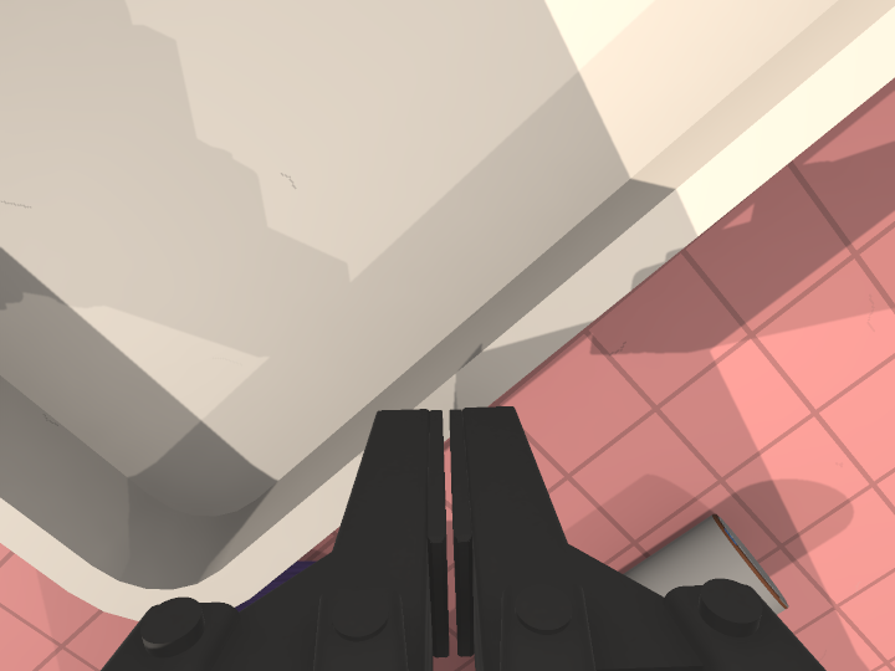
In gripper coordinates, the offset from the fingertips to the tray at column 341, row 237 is 1.9 cm left, 2.5 cm up and 3.3 cm forward.
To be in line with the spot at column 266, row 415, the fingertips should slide 3.6 cm left.
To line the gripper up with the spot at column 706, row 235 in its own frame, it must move 2.5 cm up.
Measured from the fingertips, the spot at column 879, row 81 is 7.8 cm away.
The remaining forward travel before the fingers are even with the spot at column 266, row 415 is 3.1 cm.
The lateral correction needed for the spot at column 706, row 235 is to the right.
